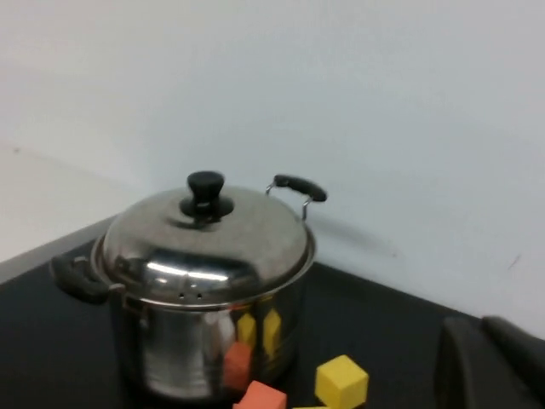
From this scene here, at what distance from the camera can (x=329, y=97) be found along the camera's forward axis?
635mm

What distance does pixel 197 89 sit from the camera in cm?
74.0

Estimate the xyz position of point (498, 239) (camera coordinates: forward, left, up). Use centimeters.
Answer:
(58.9, -26.6, -3.4)

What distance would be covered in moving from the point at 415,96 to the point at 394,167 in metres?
0.088

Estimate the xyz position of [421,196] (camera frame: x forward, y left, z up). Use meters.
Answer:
(0.618, -0.188, 0.017)

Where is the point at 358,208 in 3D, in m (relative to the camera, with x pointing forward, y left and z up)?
(0.671, -0.123, 0.003)

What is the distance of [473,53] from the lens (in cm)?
53.0

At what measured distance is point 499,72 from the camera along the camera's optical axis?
0.524 meters

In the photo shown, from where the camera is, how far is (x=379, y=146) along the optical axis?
624 mm

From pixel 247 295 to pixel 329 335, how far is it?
189 millimetres

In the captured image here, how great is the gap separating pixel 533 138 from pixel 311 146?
25.8cm

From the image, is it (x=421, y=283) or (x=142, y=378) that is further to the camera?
(x=421, y=283)

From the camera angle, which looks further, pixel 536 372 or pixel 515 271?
pixel 515 271

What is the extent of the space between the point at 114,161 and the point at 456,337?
86.2 centimetres

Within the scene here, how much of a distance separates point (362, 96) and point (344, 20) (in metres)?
0.089

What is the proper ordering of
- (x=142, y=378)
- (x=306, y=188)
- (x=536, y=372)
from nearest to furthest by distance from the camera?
(x=536, y=372)
(x=142, y=378)
(x=306, y=188)

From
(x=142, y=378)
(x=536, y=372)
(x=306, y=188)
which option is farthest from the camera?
(x=306, y=188)

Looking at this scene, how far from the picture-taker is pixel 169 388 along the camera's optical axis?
0.441m

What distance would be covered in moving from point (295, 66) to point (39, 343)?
16.75 inches

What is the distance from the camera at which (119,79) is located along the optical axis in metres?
0.821

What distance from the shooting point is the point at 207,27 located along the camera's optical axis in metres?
0.691

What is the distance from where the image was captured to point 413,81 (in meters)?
0.574

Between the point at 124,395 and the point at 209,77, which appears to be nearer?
the point at 124,395
